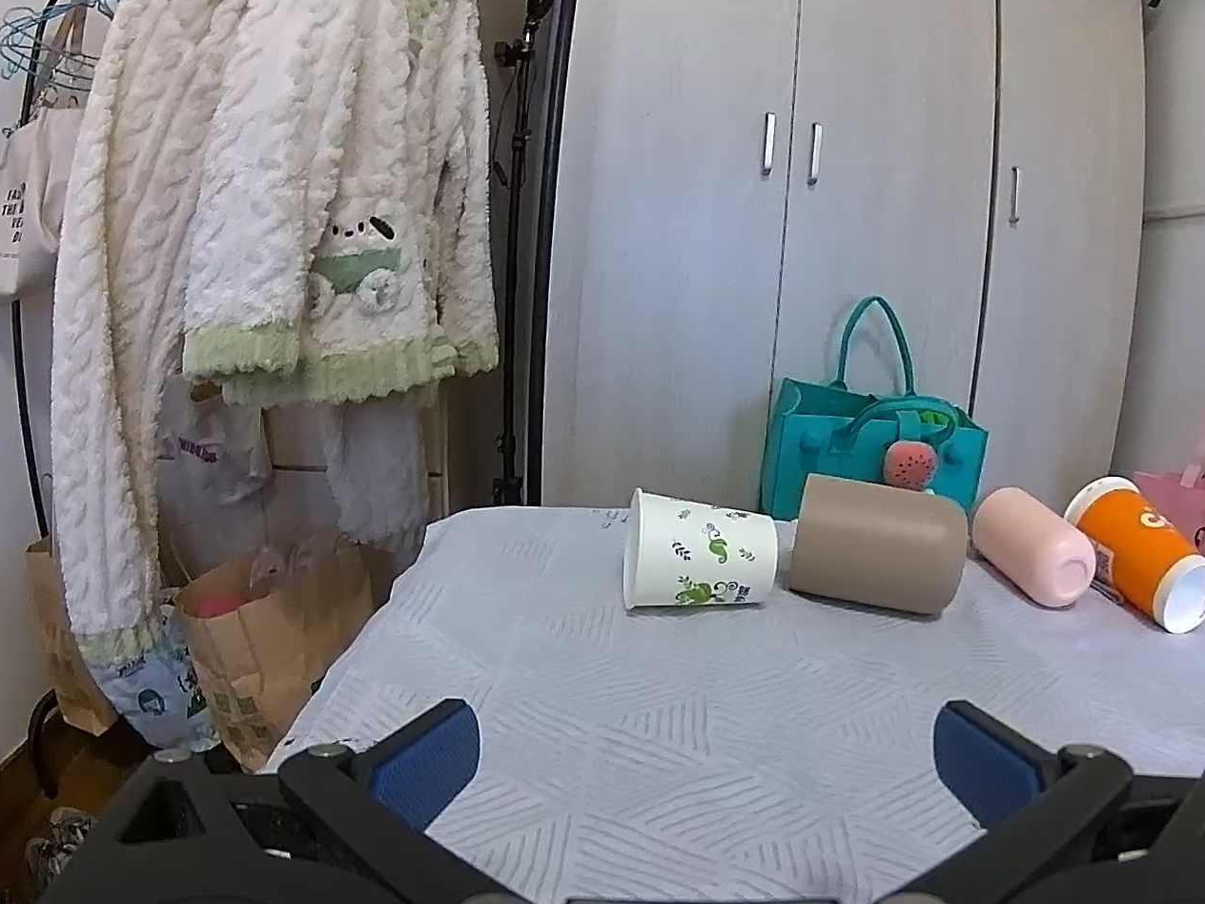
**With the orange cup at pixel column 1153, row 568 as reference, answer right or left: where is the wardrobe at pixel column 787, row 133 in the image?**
left

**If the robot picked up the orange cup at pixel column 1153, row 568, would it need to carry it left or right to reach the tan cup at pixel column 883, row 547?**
left

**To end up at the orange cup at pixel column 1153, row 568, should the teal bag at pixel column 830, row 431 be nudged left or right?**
right

